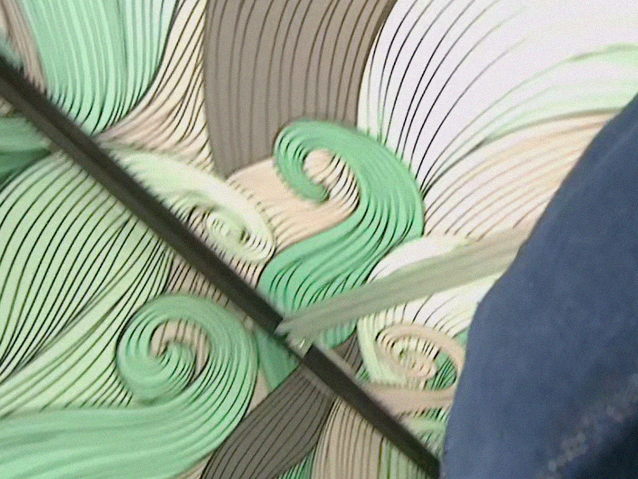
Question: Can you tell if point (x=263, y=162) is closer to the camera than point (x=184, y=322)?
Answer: Yes.

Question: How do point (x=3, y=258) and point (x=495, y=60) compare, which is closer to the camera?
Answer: point (x=495, y=60)

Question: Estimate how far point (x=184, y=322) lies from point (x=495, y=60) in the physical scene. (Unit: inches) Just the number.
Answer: 22.2

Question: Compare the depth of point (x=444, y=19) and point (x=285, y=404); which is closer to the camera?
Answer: point (x=444, y=19)

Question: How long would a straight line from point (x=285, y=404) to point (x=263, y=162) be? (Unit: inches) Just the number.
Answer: 14.9

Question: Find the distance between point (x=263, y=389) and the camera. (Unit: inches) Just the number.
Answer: 35.9

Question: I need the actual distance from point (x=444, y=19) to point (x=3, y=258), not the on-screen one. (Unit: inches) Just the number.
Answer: 22.6

